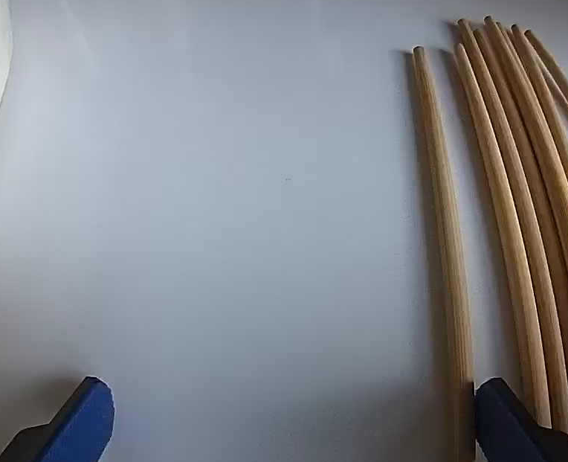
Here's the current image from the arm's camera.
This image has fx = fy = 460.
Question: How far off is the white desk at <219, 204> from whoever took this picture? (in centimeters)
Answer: 13.9cm.

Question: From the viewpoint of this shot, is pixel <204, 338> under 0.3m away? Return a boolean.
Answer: True

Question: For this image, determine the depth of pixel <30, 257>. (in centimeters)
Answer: 13.3cm.

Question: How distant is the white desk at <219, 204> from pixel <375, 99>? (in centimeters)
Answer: 6.8cm.

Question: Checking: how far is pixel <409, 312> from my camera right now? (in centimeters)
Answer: 12.3cm.

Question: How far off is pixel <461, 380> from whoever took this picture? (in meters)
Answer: 0.112m.

